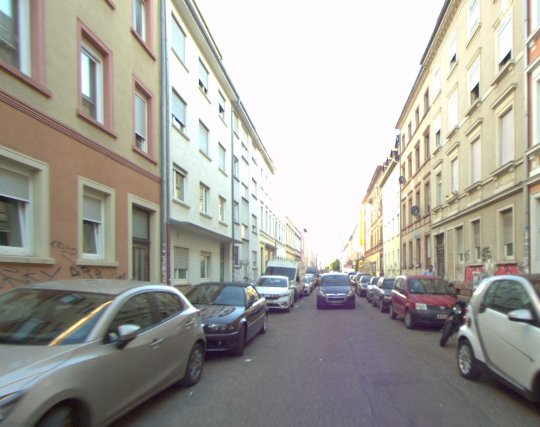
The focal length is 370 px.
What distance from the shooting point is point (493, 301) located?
4313mm

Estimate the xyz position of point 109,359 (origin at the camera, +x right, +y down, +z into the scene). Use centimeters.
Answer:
(-140, 131, 337)

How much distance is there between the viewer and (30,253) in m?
7.96

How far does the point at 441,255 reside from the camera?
19893 mm

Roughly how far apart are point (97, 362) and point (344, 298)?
1335 centimetres

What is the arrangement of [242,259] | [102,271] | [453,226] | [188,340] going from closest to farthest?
1. [188,340]
2. [102,271]
3. [453,226]
4. [242,259]

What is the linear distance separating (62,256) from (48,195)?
4.11ft

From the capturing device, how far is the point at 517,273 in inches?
432

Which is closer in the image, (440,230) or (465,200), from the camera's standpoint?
(465,200)

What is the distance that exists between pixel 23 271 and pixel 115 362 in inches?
194

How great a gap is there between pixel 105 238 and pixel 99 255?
44cm

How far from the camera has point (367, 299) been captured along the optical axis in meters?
21.4

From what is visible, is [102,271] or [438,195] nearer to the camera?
[102,271]

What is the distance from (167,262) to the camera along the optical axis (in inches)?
514

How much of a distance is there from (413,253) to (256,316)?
21.5 metres

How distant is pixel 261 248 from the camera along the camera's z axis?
29.7 metres

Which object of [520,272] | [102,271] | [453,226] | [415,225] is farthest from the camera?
[415,225]

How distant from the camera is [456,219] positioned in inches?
665

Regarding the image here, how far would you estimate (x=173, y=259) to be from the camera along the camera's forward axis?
1391 cm

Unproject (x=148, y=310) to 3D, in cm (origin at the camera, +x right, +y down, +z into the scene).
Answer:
(-137, 114, 443)

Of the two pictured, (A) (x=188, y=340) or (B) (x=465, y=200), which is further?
(B) (x=465, y=200)

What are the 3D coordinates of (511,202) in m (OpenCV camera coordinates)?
(8.33, -0.44, 11.76)

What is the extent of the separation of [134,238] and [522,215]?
1212 cm
